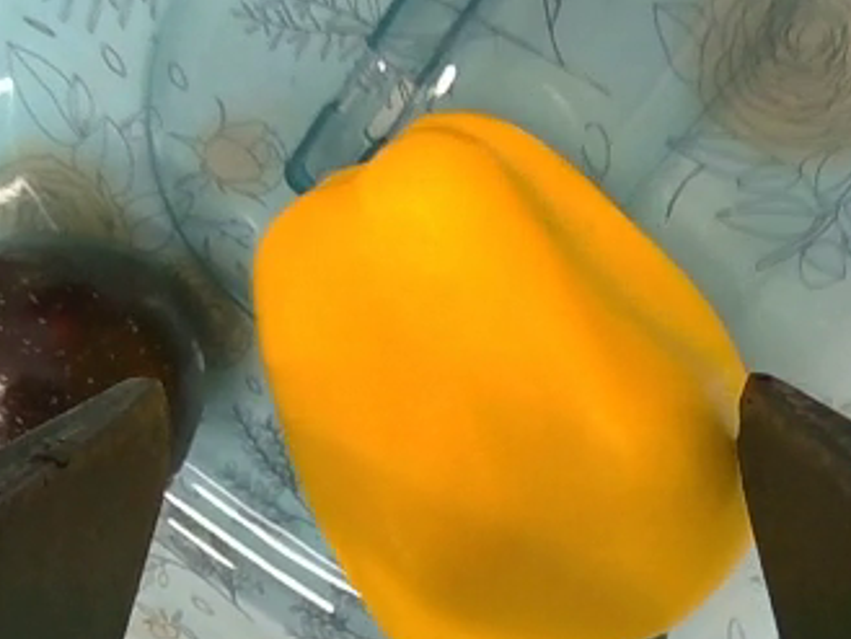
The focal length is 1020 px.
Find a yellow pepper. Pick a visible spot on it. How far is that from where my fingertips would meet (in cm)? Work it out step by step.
Where the fingertips would meet: at (451, 401), depth ≈ 14.9 cm
Yellow pepper: at (508, 386), depth ≈ 14.2 cm
Forward = object depth - fingertip depth = 14.2 - 14.9 = -0.7 cm
Right of the fingertips ≈ 0.8 cm
Down from the fingertips ≈ -0.3 cm
Total distance = √(forward² + right² + down²) = √((-0.7)² + 0.8² + (-0.3)²) = 1.1 cm
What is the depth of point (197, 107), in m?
0.216
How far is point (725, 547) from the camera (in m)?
0.149
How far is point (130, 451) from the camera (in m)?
0.131
